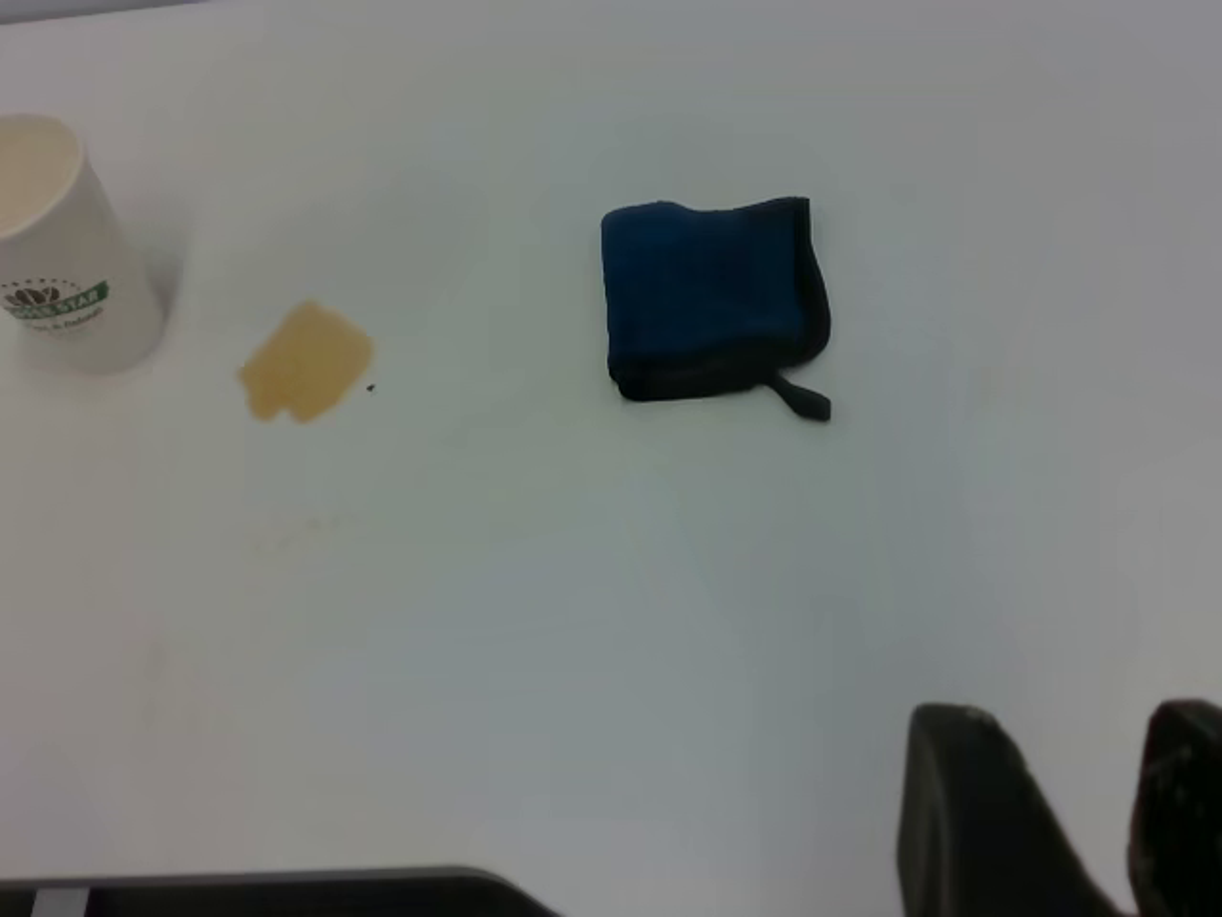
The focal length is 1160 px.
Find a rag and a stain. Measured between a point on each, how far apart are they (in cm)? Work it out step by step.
Rag: pixel (711, 295), depth ≈ 58.3 cm
Stain: pixel (308, 365), depth ≈ 60.3 cm
Difference across the image ≈ 21.0 cm
Depth difference = 60.3 − 58.3 = 2.0 cm
Straight-line distance = √(difference across the image² + depth difference²) = √(21.0² + 2.0²) = 21.1 cm
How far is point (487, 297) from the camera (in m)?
0.61
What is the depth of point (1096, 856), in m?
0.44
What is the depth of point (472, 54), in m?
0.71
